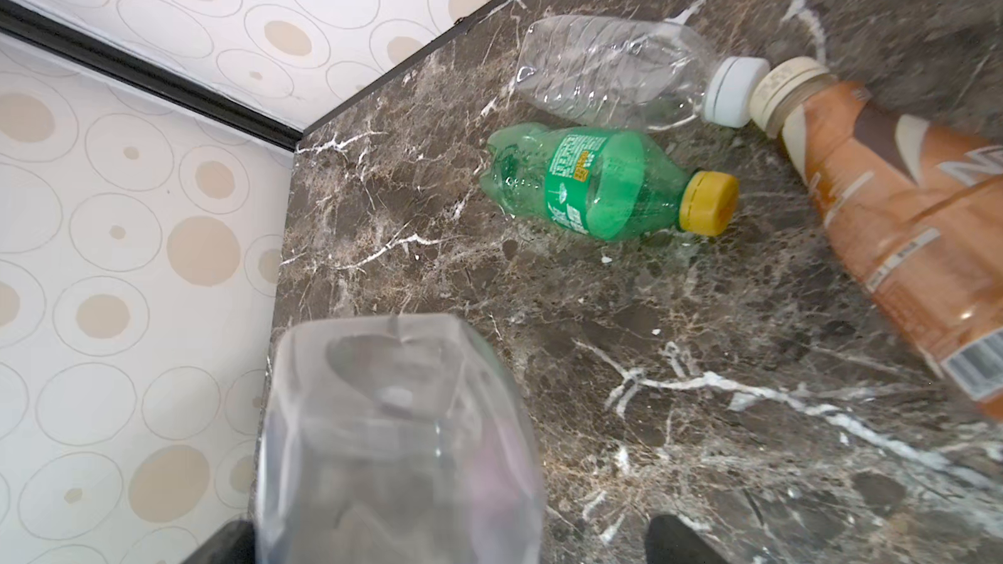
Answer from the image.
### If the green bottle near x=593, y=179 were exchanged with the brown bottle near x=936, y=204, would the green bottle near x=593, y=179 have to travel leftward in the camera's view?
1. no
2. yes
1

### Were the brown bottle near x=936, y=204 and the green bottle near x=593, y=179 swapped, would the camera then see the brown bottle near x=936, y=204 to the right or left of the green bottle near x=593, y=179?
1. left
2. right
1

